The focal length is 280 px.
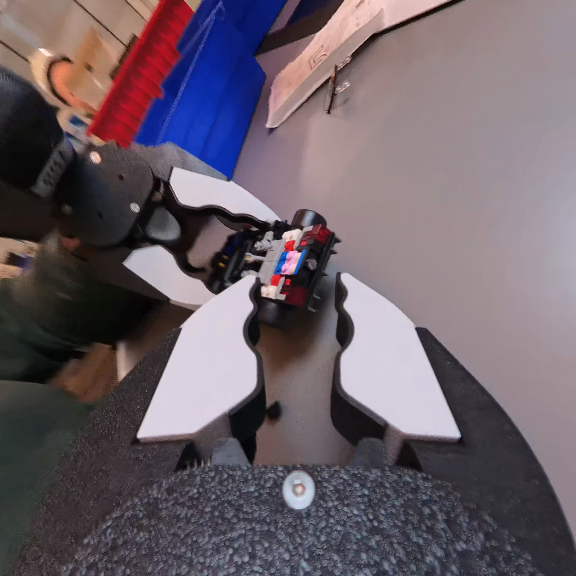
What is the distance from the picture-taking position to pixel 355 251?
20.1 centimetres

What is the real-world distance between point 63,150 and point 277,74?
392 millimetres

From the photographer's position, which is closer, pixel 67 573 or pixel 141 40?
pixel 67 573

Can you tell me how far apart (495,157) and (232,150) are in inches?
13.63

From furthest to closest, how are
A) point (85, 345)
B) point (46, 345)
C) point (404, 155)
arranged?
point (85, 345)
point (46, 345)
point (404, 155)

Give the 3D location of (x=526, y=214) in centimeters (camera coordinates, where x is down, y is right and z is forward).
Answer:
(-3.7, 12.0, 13.4)

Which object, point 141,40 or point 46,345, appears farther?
point 141,40

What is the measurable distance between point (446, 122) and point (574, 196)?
99 millimetres

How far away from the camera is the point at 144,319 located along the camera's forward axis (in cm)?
42.6

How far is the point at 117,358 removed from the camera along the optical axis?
0.439m

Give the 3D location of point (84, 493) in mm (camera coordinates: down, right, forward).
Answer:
(39, -38, 53)

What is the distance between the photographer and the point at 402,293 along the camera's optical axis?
0.163 meters

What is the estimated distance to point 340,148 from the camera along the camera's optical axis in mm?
260

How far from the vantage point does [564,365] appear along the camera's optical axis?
0.105 m

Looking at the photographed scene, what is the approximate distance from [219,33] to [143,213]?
1.182ft

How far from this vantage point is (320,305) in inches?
7.96

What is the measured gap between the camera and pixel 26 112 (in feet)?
0.411

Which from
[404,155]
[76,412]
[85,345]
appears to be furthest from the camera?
[85,345]

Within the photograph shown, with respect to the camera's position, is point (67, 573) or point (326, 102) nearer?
point (67, 573)

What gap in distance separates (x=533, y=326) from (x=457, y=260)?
0.048 m

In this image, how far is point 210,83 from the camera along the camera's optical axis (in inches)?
15.13

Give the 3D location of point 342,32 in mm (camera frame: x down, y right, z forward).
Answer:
(-296, 66, 326)

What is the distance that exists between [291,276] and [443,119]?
0.157 meters
